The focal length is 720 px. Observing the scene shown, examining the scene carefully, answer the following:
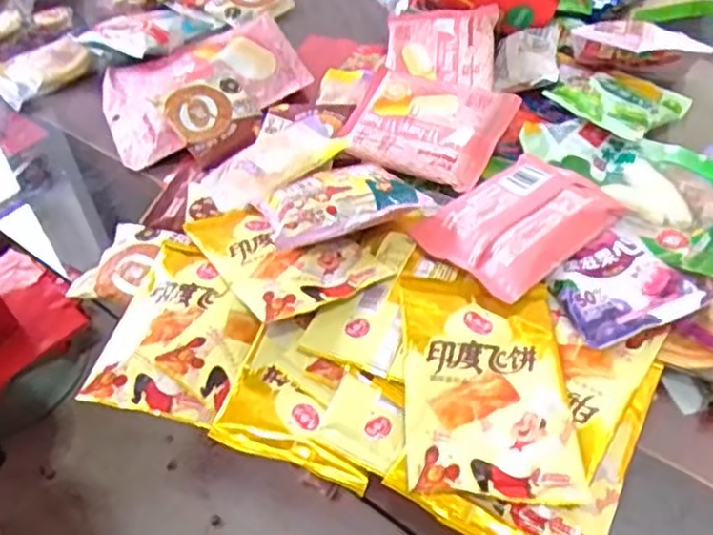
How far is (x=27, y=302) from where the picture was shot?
1.070 m

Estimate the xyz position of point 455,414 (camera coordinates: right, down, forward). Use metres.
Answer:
(0.061, 0.090, 0.444)

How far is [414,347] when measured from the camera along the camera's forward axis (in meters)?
0.465

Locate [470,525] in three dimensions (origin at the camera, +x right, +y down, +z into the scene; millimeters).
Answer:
(66, 150, 421)

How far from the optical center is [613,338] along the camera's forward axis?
0.474m

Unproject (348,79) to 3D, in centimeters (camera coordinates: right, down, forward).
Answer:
(-0.8, -18.4, 70.2)

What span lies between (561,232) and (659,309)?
0.266 ft

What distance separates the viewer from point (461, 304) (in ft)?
1.601

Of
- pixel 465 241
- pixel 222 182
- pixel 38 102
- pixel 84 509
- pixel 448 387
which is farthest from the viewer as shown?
pixel 84 509

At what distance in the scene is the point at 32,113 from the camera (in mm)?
759

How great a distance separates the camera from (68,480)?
99.4 cm

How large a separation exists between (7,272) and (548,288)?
35.47 inches

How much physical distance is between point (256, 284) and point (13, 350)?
2.234 feet

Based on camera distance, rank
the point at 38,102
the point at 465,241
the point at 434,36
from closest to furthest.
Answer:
the point at 465,241 < the point at 434,36 < the point at 38,102

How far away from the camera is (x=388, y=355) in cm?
47.5

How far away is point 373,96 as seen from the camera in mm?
643

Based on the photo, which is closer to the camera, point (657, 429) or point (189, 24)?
point (657, 429)

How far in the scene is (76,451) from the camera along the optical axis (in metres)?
1.034

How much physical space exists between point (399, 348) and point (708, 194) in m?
0.288

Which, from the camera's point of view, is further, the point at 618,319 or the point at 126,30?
the point at 126,30

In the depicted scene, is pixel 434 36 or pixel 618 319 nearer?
pixel 618 319

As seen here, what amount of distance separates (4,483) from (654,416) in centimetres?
86.1

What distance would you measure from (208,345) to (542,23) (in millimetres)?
464
